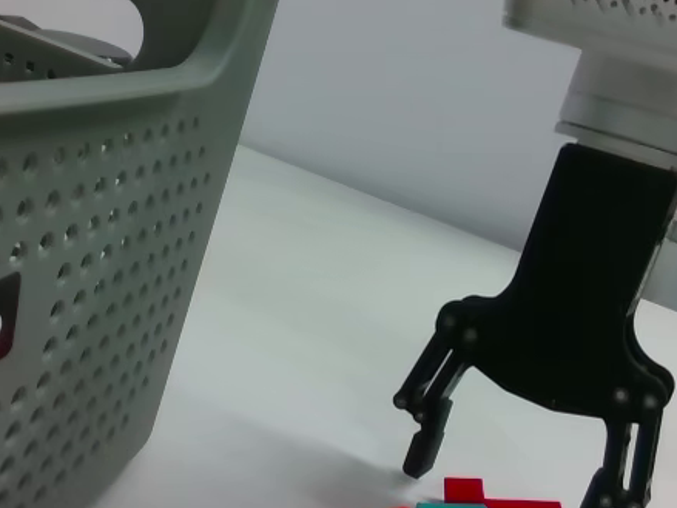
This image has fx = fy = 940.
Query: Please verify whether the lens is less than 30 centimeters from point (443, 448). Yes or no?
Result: No.
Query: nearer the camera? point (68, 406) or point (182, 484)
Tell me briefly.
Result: Should be point (68, 406).
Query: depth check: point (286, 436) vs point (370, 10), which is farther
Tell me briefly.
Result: Point (370, 10), by depth.
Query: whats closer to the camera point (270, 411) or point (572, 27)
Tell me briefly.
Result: Point (572, 27) is the nearer one.
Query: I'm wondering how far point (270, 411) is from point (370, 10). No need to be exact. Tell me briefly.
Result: About 48 centimeters apart.
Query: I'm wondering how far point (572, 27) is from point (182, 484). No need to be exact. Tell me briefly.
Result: approx 21 centimeters
